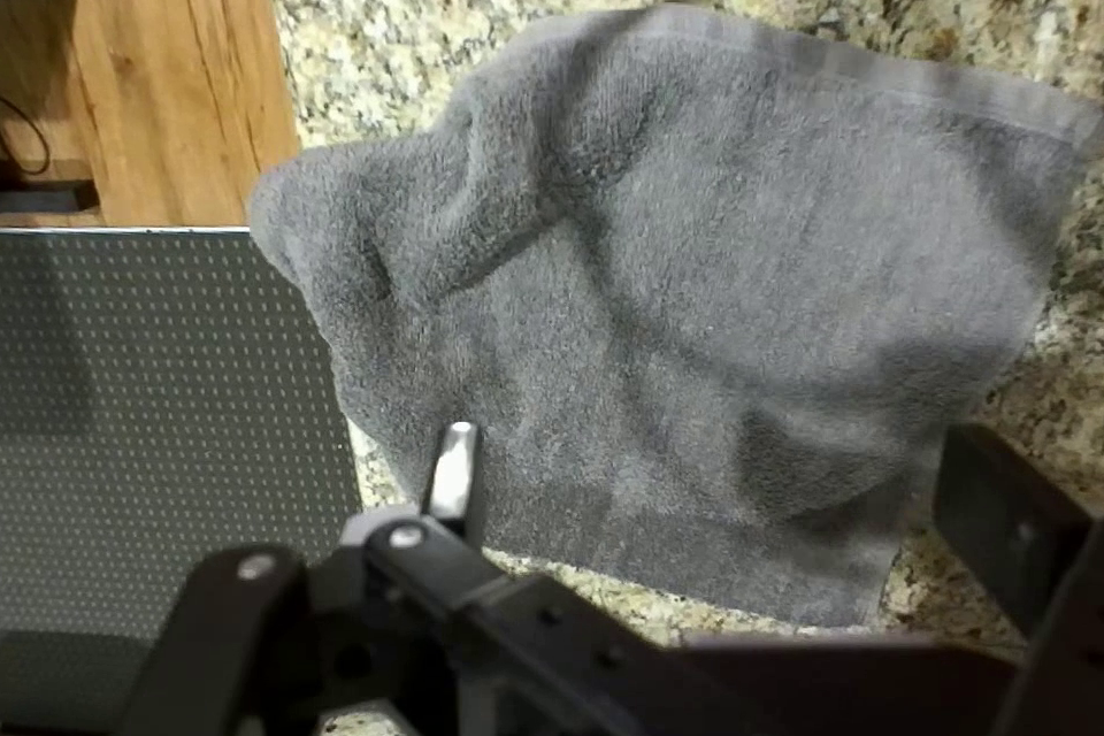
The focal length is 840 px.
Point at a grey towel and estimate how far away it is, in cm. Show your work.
Position in the image: (692, 271)
Endpoints: (249, 206), (995, 375)
Apparent size = √((995 - 249)² + (375 - 206)²) = 765 px
Real size ≈ 36.2 cm
Distance = focal length × real size / apparent size = 840 × 36.2 / 765 = 39.7 cm
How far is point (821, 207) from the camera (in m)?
0.365
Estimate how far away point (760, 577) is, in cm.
48.5
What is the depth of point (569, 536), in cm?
48.9
